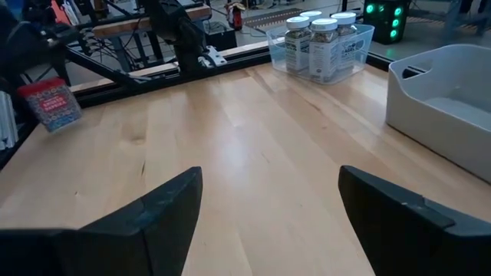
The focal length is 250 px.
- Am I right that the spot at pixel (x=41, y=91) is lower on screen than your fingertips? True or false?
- False.
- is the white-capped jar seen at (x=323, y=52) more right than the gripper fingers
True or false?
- True
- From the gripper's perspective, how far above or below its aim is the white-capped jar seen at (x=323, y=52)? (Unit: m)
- Estimate: 0.044m up.
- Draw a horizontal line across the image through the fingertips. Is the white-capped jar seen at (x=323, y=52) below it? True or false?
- False.
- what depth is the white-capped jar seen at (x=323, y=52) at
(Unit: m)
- It's about 0.461m away.
